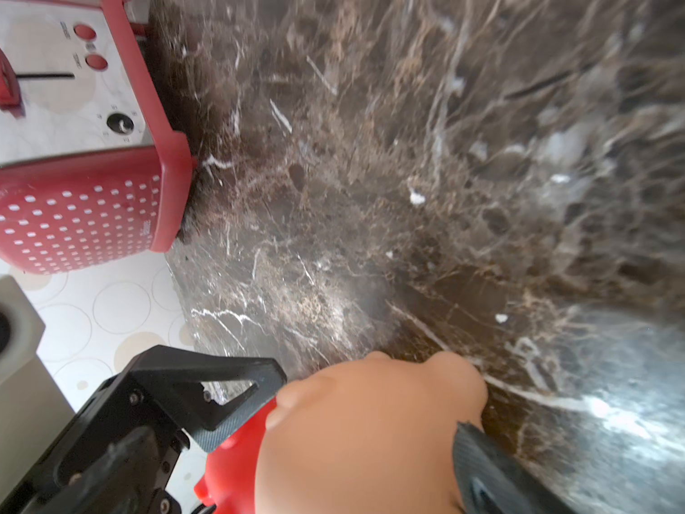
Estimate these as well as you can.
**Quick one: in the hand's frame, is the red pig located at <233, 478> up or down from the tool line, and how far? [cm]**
Down 14.4 centimetres.

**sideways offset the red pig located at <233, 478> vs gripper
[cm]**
Left 5.4 centimetres.

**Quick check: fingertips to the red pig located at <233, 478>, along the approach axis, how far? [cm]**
7.5 centimetres.

